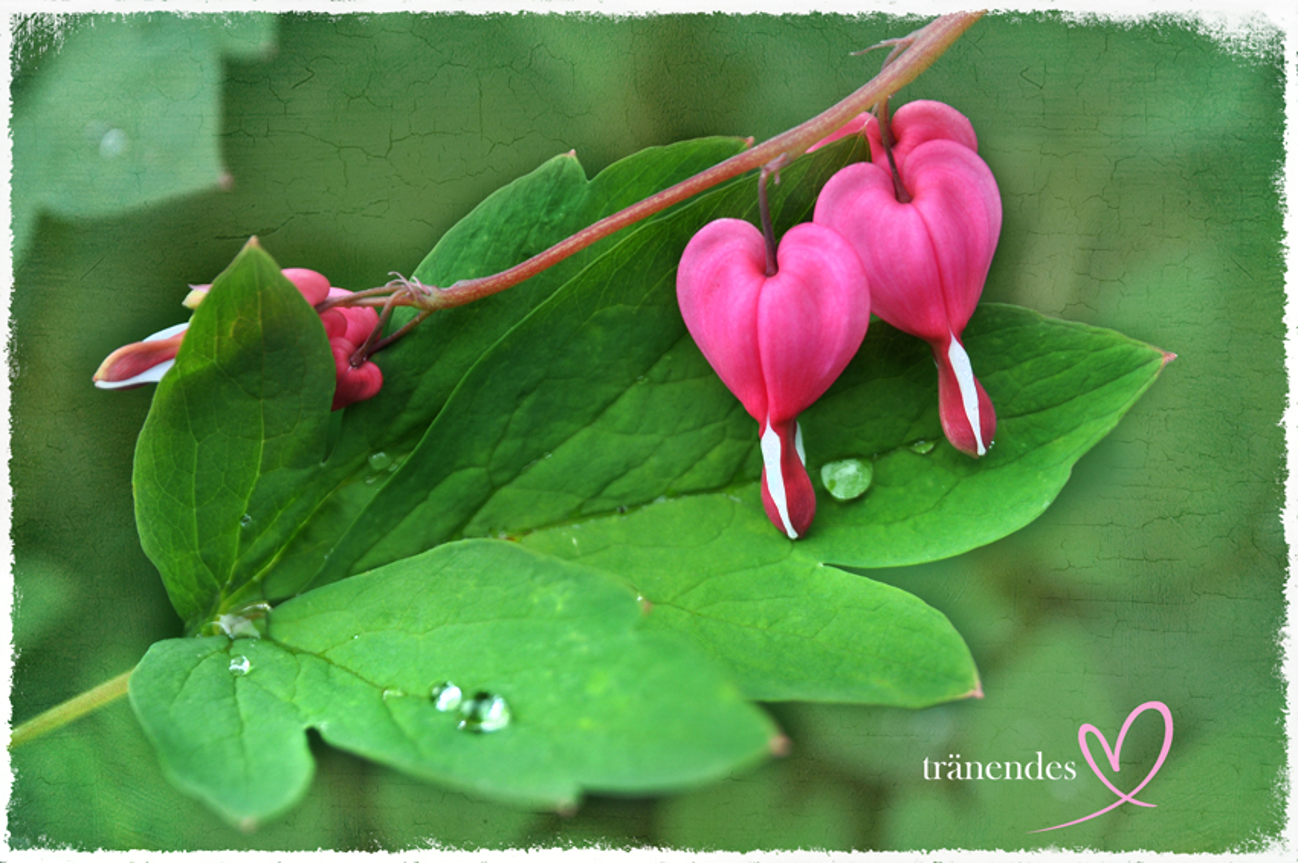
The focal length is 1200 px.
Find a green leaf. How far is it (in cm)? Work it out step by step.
Position in the image: (466, 642)
Edge pixels: (132, 692), (732, 688)
Size in the image = √((732 - 132)² + (692 - 688)²) = 600 px
Actual size ≈ 4.8 cm
Depth = focal length · actual size / size in the image = 1200 · 4.8 / 600 = 9.6 cm
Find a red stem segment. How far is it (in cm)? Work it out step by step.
Position in the image: (729, 168)
Edge pixels: (362, 301), (981, 12)
Size in the image = √((981 - 362)² + (301 - 12)²) = 683 px
Actual size ≈ 6.3 cm
Depth = focal length · actual size / size in the image = 1200 · 6.3 / 683 = 11.1 cm
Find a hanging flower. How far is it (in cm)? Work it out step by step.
Position in the image: (927, 261)
Edge pixels: (900, 112), (976, 454)
Size in the image = √((976 - 900)² + (454 - 112)²) = 350 px
Actual size ≈ 3.2 cm
Depth = focal length · actual size / size in the image = 1200 · 3.2 / 350 = 11.0 cm
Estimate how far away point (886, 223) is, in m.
0.110
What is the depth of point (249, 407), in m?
0.110
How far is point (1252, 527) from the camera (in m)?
0.138
